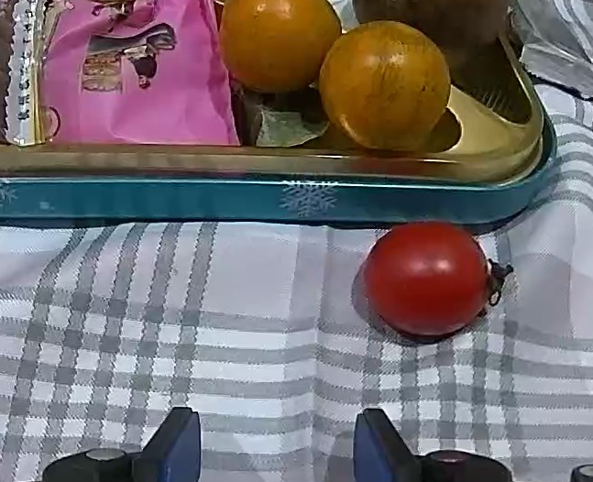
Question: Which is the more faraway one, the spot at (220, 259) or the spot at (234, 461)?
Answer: The spot at (220, 259)

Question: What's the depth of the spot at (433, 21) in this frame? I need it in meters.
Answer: Approximately 0.234 m

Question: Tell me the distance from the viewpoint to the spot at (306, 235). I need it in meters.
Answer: Approximately 0.216 m

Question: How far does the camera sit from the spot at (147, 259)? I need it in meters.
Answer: Approximately 0.203 m

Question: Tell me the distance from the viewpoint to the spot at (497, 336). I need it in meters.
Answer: Approximately 0.199 m

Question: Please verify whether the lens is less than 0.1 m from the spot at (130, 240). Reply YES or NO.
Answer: NO

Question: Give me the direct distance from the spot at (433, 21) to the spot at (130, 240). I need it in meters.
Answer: Approximately 0.131 m

